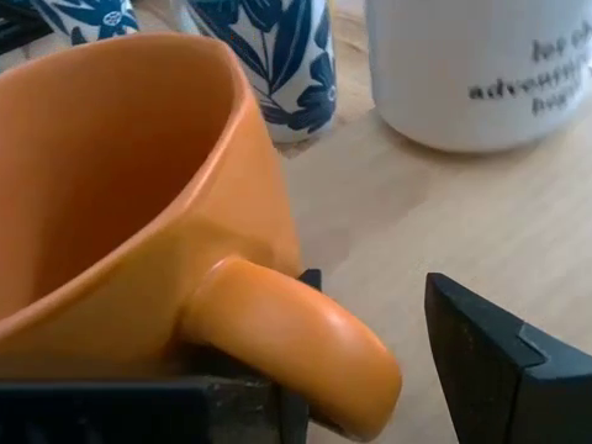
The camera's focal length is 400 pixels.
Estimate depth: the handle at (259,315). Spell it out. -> six centimetres
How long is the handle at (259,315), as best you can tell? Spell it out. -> four centimetres
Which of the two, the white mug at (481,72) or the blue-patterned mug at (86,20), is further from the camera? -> the blue-patterned mug
